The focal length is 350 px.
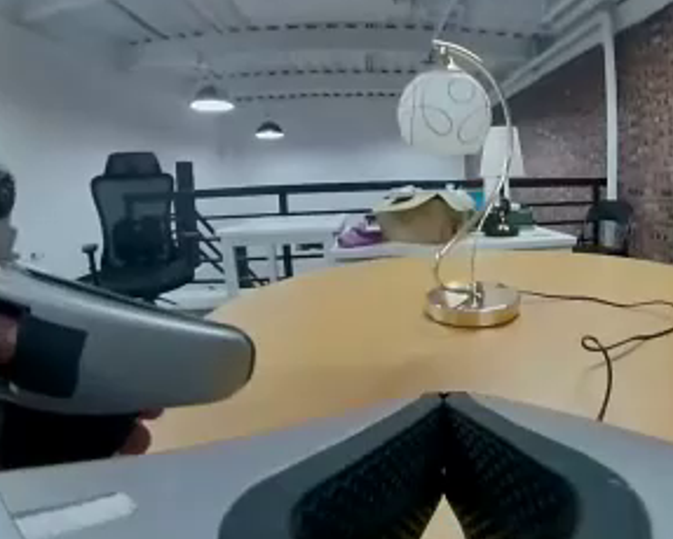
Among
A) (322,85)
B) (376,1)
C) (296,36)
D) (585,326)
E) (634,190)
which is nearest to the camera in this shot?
(585,326)

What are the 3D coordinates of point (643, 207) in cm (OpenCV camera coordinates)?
(251.2, -46.6, 216.9)

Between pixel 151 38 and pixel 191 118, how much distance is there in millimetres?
1285

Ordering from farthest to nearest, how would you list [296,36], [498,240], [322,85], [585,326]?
[322,85], [296,36], [498,240], [585,326]

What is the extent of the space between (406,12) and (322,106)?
2.047 metres

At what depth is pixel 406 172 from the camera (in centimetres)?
487.8

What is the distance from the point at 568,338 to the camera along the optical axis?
0.389 meters

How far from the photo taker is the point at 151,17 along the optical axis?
358.4cm

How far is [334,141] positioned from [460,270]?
452.3 centimetres

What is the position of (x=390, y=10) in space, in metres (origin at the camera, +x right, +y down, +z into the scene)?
(0.388, -2.489, 2.867)

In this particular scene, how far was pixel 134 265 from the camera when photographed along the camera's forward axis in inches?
88.23

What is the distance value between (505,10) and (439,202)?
129.13 inches

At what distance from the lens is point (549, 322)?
1.468 feet

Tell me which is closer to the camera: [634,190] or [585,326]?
[585,326]

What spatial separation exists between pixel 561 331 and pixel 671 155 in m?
2.702

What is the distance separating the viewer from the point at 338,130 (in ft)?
15.962

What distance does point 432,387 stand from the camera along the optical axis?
13.87 inches

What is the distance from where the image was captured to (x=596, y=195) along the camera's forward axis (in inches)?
104.48

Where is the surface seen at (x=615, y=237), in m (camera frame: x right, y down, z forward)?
(2.404, -0.224, 2.439)

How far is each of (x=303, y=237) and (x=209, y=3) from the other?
345.3 cm

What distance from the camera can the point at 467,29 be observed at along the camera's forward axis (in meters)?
3.596

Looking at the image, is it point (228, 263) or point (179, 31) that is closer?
point (228, 263)

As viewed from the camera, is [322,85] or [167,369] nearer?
[167,369]
